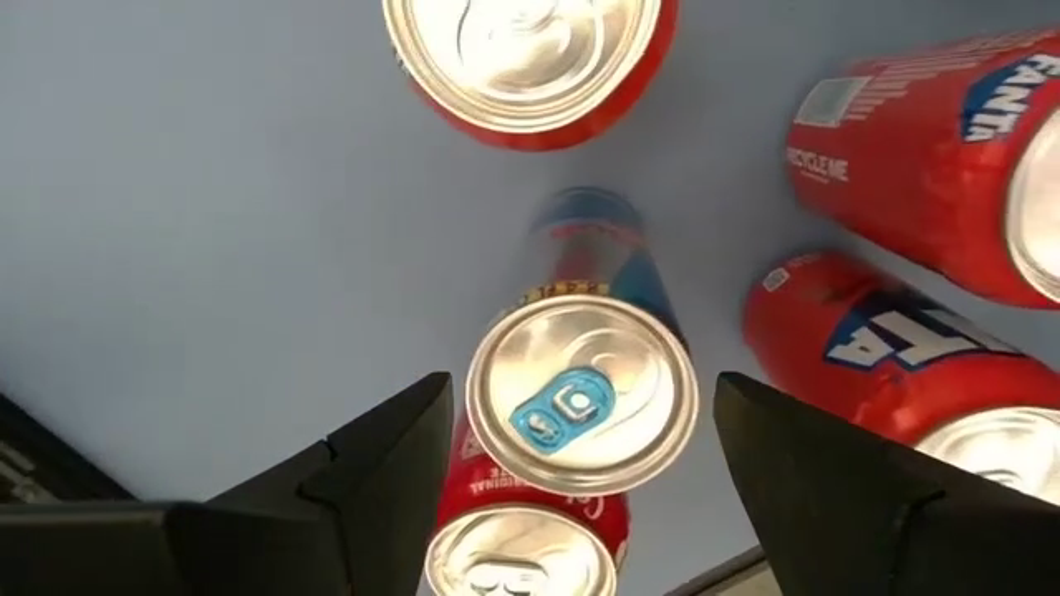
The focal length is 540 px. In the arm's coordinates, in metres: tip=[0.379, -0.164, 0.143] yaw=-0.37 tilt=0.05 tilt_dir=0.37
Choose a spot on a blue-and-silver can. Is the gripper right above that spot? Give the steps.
Blue-and-silver can: at (583, 391)
Spot straight below the gripper: (578, 375)
Error right in the image ~ 0.001 m
Error up in the image ~ -0.004 m
Image right, in the arm's axes = (cos(yaw), sin(yaw)) = (cos(-0.37), sin(-0.37)) = (0.932, -0.362)
Image up, in the arm's axes = (-sin(yaw), cos(yaw)) = (0.362, 0.932)
Move = error right * image right + error up * image up = 0.001 * (0.932, -0.362) + (-0.004) * (0.362, 0.932) = (-0.001, -0.004) m
Target = tip + move = (0.379, -0.164) + (-0.001, -0.004) = (0.378, -0.168) m
Length of the move = sqrt((-0.001)**2 + (-0.004)**2) = 0.004 m
Lined up (within 0.02 m)? 0.004 < 0.02, so yes
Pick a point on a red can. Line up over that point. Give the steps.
Red can: at (925, 133)
Spot straight below the gripper: (578, 375)
Error right in the image ~ 0.092 m
Error up in the image ~ 0.051 m
Image right, in the arm's axes = (cos(yaw), sin(yaw)) = (cos(-0.37), sin(-0.37)) = (0.932, -0.362)
Image up, in the arm's axes = (-sin(yaw), cos(yaw)) = (0.362, 0.932)
Move = error right * image right + error up * image up = 0.092 * (0.932, -0.362) + 0.051 * (0.362, 0.932) = (0.104, 0.014) m
Target = tip + move = (0.379, -0.164) + (0.104, 0.014) = (0.483, -0.150) m
Length of the move = sqrt(0.104**2 + 0.014**2) = 0.105 m
Lined up before moving (within 0.02 m)? 0.105 >= 0.02, so no
